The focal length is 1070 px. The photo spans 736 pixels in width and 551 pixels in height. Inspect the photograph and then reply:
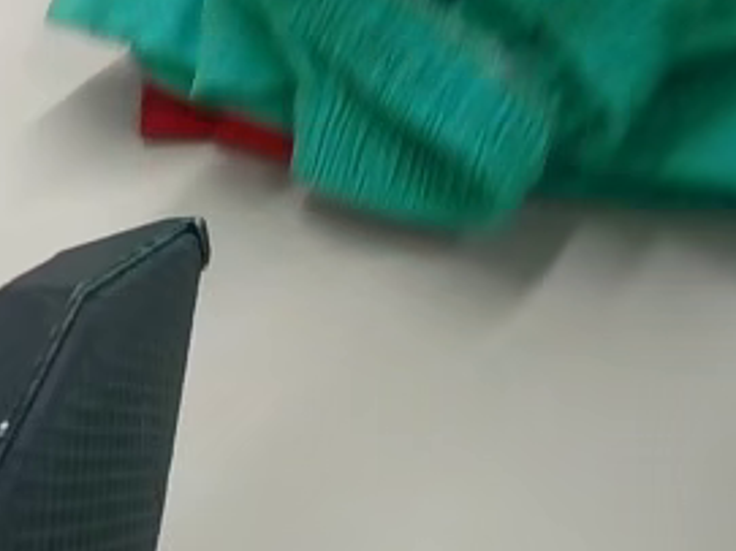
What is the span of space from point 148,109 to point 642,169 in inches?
5.91

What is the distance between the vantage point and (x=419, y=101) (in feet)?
0.937

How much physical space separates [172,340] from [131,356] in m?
0.012

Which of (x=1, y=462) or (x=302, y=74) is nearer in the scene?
(x=1, y=462)

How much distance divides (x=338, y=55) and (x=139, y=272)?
216 mm

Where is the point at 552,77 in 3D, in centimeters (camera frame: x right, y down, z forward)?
(4.9, -5.3, 28.4)

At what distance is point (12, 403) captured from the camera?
6.8cm

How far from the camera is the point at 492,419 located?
263mm

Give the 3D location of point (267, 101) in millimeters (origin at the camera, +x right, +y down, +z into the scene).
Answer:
(-29, -51, 312)

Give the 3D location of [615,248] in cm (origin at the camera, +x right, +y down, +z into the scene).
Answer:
(6.9, -0.8, 29.9)

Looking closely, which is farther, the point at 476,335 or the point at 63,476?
the point at 476,335

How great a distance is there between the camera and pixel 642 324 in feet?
0.928

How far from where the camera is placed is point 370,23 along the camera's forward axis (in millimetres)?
289

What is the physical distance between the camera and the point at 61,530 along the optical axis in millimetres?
70

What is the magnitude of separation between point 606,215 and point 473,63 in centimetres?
6.1

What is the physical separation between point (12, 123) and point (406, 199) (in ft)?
0.416

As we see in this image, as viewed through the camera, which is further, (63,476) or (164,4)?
(164,4)

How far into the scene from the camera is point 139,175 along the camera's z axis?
31.7 centimetres

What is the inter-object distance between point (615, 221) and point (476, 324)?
5.6 cm

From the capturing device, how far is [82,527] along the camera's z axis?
2.90 inches

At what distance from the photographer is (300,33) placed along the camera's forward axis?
0.298 metres
